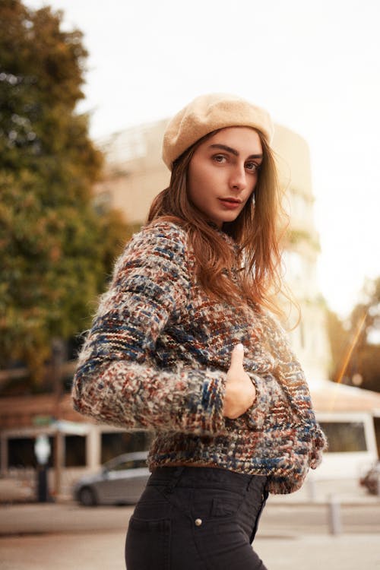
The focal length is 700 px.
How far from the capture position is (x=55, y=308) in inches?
630

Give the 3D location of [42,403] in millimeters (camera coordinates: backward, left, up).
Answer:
(-31188, 6540, -5262)

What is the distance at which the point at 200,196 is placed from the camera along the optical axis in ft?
5.88

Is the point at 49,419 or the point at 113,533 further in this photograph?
the point at 49,419

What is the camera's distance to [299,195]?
3303 centimetres

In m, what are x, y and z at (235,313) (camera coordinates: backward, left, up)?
(-1.60, -0.10, -0.06)

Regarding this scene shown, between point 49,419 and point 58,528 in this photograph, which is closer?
point 58,528

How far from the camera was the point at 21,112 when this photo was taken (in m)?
16.3

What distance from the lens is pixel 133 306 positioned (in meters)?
1.42

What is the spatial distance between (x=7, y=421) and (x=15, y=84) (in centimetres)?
2020

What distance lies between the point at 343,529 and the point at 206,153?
11954 mm

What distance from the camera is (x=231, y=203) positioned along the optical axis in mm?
1811

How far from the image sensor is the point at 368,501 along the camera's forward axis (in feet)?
59.5

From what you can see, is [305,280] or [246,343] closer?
[246,343]

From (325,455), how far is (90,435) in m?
10.5

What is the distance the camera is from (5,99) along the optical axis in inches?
633

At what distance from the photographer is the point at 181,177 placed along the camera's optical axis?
1.81 meters

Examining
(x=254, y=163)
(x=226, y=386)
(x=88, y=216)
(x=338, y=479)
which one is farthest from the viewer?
(x=338, y=479)

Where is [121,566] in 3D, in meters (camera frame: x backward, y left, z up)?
(-8.41, 0.82, -3.36)

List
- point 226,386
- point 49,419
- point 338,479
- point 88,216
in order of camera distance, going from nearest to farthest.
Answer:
1. point 226,386
2. point 88,216
3. point 49,419
4. point 338,479

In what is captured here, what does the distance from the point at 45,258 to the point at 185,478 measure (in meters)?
14.7

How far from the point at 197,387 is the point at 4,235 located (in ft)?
46.0

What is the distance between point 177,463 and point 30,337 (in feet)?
46.3
